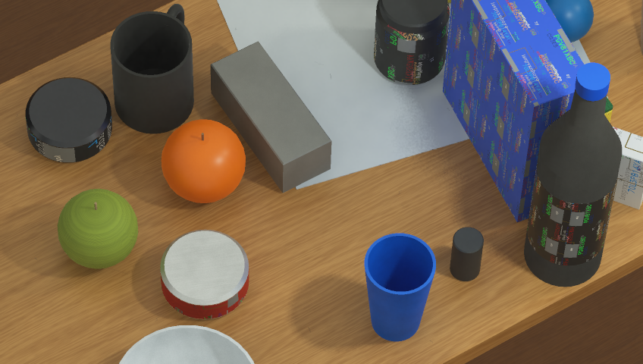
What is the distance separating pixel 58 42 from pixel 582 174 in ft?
4.06

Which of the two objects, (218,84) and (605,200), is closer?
(605,200)

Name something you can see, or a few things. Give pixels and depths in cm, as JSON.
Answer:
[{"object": "cylinder", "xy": [466, 254], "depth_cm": 268.3}, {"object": "ball", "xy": [573, 17], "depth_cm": 283.9}]

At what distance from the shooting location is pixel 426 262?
103.76 inches

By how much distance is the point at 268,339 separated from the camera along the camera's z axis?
2687 mm

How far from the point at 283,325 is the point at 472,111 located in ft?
0.95

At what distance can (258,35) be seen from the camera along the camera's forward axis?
288.0 centimetres

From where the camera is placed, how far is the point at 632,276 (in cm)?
346.8

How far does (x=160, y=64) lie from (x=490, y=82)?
36.2 cm

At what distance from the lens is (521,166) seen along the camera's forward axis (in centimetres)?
268.9

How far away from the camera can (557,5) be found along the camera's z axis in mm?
2841

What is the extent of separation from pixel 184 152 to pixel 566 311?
86.3cm

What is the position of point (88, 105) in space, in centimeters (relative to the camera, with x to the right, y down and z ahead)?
(-23.1, -7.6, 278.8)

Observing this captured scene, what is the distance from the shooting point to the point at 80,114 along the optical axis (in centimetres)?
278.2

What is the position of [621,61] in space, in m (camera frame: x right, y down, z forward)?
(0.307, -0.123, 2.872)

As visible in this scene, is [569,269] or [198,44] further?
[198,44]

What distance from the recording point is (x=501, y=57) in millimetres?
2632
